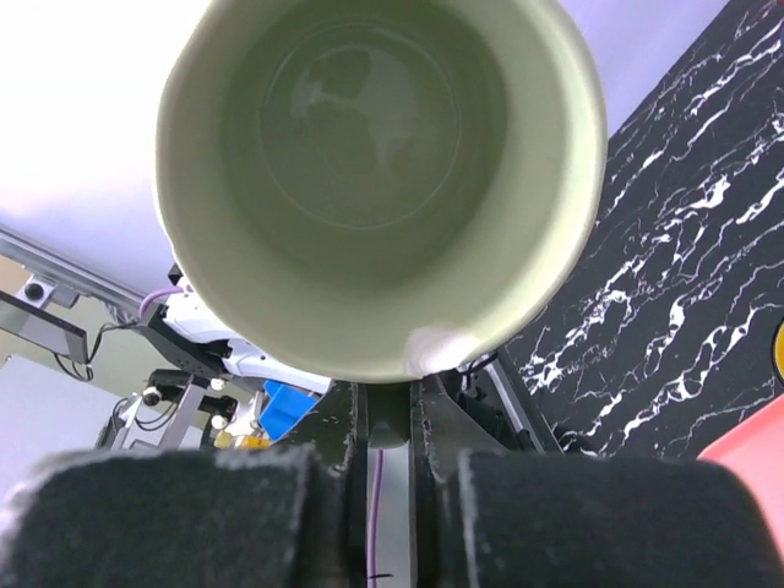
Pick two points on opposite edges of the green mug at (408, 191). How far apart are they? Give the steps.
True span: about 9.1 cm
Opposite edges: (156, 191), (599, 191)
Span in the image = 599 - 156 = 443 px
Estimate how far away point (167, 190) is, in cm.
9.5
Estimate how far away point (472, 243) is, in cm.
13.7
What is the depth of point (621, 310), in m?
0.519
